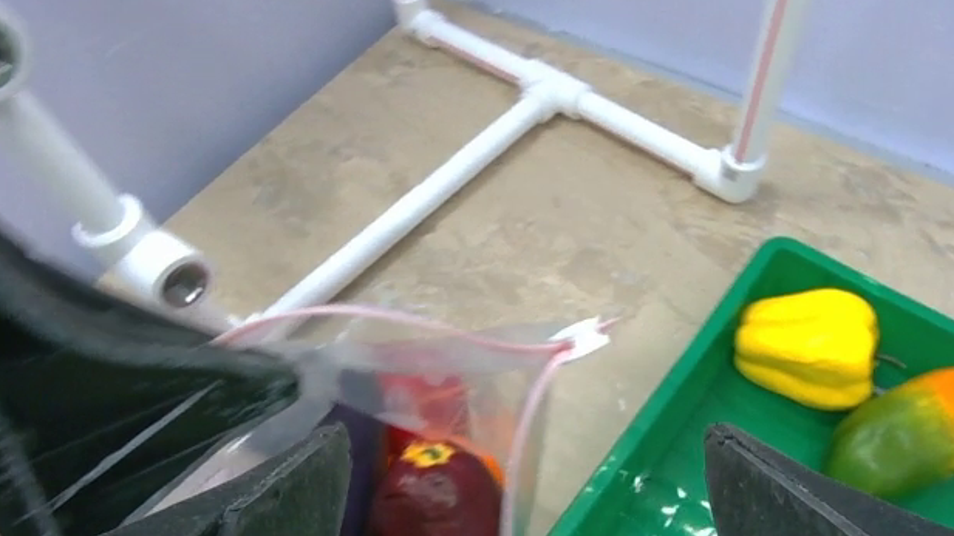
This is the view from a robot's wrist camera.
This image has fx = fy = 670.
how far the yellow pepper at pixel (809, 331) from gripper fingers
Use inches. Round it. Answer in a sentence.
That's about 13 inches.

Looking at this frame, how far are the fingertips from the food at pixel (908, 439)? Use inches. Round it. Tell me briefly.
Approximately 13 inches.

